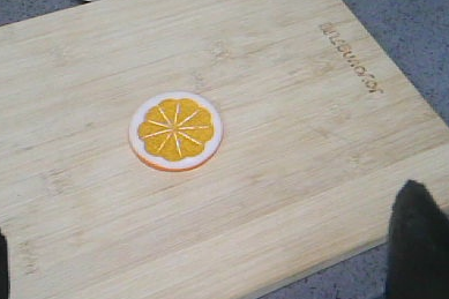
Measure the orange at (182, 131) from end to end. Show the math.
Real size ≈ 5.6 cm
Opposite edges: (129, 131), (222, 131)
Size in the image = 222 - 129 = 93 px
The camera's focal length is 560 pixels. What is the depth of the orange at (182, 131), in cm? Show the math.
Distance = focal length * real size / size in the image = 560 * 5.6 / 93 = 33.7 cm
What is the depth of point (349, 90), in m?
0.37
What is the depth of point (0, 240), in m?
0.10
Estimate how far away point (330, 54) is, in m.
0.38
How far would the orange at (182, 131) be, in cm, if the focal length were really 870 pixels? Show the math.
Distance = focal length * real size / size in the image = 870 * 5.6 / 93 = 52.4 cm
